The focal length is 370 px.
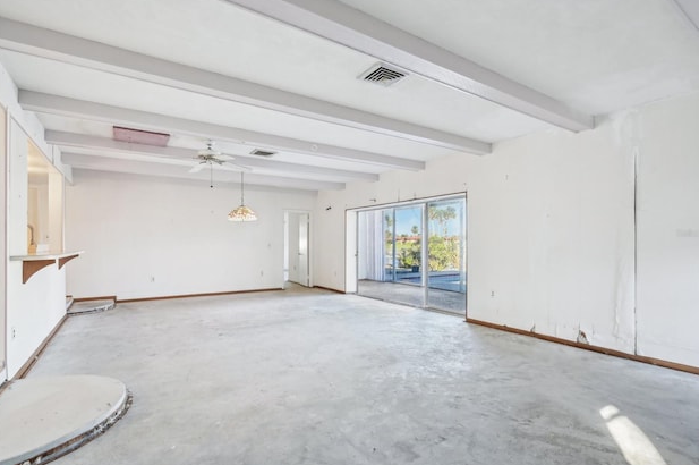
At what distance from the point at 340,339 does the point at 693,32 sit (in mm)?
4208

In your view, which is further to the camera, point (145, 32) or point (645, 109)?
point (645, 109)

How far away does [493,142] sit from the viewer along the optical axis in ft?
17.2

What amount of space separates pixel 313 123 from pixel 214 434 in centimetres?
336

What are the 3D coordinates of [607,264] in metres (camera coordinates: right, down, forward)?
(2.87, 0.36, 4.03)

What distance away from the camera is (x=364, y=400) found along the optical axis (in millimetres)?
2850

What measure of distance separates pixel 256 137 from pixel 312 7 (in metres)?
2.92

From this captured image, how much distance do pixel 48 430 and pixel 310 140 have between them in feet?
13.3

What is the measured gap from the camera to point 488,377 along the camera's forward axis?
3316mm

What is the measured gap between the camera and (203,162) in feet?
17.7

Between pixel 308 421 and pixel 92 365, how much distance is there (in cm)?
257

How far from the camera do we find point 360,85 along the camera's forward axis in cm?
331

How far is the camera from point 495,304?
17.3 feet

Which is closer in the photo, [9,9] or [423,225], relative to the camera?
[9,9]

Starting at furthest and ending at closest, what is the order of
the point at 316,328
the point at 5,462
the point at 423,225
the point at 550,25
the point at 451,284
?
the point at 451,284, the point at 423,225, the point at 316,328, the point at 550,25, the point at 5,462

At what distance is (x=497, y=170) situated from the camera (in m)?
5.24

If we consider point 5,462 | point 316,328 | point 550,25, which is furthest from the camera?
point 316,328

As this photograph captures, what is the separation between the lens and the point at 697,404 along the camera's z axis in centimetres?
276

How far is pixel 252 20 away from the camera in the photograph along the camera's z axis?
2343 mm

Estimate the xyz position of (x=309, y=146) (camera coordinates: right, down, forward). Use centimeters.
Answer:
(-56, -122, 523)

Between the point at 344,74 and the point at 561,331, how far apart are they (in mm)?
3899

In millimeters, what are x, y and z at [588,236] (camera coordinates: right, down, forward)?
(2772, 46, 4206)

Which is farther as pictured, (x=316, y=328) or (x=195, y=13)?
(x=316, y=328)
